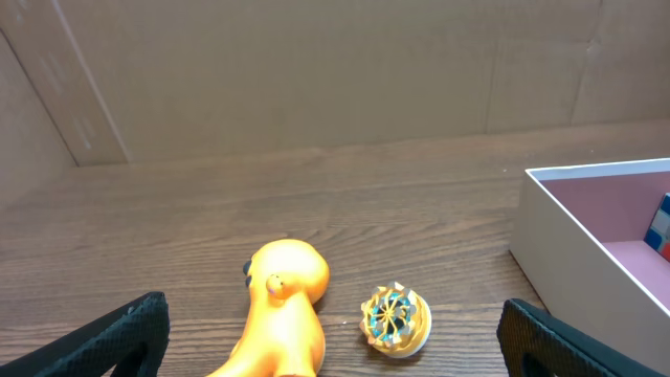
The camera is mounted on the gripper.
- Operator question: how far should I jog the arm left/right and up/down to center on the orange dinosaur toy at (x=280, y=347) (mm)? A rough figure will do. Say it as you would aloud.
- Thirty-three millimetres left; one hundred two millimetres down
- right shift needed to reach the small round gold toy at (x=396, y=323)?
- Yes
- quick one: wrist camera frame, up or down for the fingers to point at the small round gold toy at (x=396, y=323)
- Down
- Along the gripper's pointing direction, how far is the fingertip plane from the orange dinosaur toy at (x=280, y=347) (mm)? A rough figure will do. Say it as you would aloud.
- Seventy millimetres
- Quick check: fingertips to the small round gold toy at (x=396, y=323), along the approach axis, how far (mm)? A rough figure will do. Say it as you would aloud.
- One hundred seven millimetres
